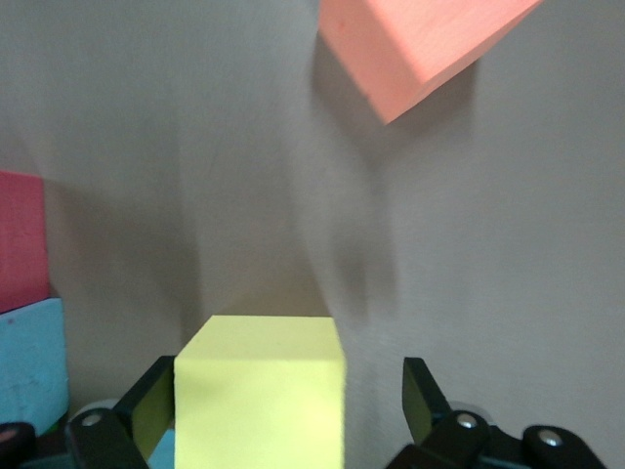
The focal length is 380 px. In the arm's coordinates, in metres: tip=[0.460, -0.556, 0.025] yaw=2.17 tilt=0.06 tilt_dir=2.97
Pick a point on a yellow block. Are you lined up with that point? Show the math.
Yellow block: at (259, 380)
Going straight down, the gripper lands at: (291, 381)
Gap right in the image ≈ -0.010 m
Gap up in the image ≈ 0.017 m
Image right, in the arm's axes = (cos(yaw), sin(yaw)) = (cos(2.17), sin(2.17)) = (-0.564, 0.826)
Image up, in the arm's axes = (-sin(yaw), cos(yaw)) = (-0.826, -0.564)
Move = gap right * image right + gap up * image up = -0.010 * (-0.564, 0.826) + 0.017 * (-0.826, -0.564) = (-0.008, -0.018) m
New position = tip + move = (0.460, -0.556) + (-0.008, -0.018) = (0.452, -0.574) m
Distance to move = sqrt((-0.008)^2 + (-0.018)^2) = 0.01970 m
Lined up (within 0.02 m)? 0.01970 < 0.02, so yes
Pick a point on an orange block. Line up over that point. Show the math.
Orange block: at (400, 48)
Going straight down, the gripper lands at: (291, 381)
Gap right in the image ≈ 0.041 m
Gap up in the image ≈ 0.129 m
Image right, in the arm's axes = (cos(yaw), sin(yaw)) = (cos(2.17), sin(2.17)) = (-0.564, 0.826)
Image up, in the arm's axes = (-sin(yaw), cos(yaw)) = (-0.826, -0.564)
Move = gap right * image right + gap up * image up = 0.041 * (-0.564, 0.826) + 0.129 * (-0.826, -0.564) = (-0.130, -0.039) m
New position = tip + move = (0.460, -0.556) + (-0.130, -0.039) = (0.330, -0.595) m
Distance to move = sqrt((-0.130)^2 + (-0.039)^2) = 0.136 m
Already lined up (within 0.02 m)? 0.136 >= 0.02, so no
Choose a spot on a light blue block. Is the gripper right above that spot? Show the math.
Light blue block: at (33, 366)
Going straight down, the gripper lands at: (291, 381)
Gap right in the image ≈ -0.114 m
Gap up in the image ≈ 0.008 m
Image right, in the arm's axes = (cos(yaw), sin(yaw)) = (cos(2.17), sin(2.17)) = (-0.564, 0.826)
Image up, in the arm's axes = (-sin(yaw), cos(yaw)) = (-0.826, -0.564)
Move = gap right * image right + gap up * image up = -0.114 * (-0.564, 0.826) + 0.008 * (-0.826, -0.564) = (0.058, -0.099) m
New position = tip + move = (0.460, -0.556) + (0.058, -0.099) = (0.518, -0.655) m
Distance to move = sqrt(0.058^2 + (-0.099)^2) = 0.115 m
Lined up (within 0.02 m)? 0.115 >= 0.02, so no
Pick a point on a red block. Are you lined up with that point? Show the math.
Red block: at (24, 282)
Going straight down, the gripper lands at: (291, 381)
Gap right in the image ≈ -0.121 m
Gap up in the image ≈ 0.044 m
Image right, in the arm's axes = (cos(yaw), sin(yaw)) = (cos(2.17), sin(2.17)) = (-0.564, 0.826)
Image up, in the arm's axes = (-sin(yaw), cos(yaw)) = (-0.826, -0.564)
Move = gap right * image right + gap up * image up = -0.121 * (-0.564, 0.826) + 0.044 * (-0.826, -0.564) = (0.032, -0.125) m
New position = tip + move = (0.460, -0.556) + (0.032, -0.125) = (0.492, -0.681) m
Distance to move = sqrt(0.032^2 + (-0.125)^2) = 0.129 m
Lined up (within 0.02 m)? 0.129 >= 0.02, so no
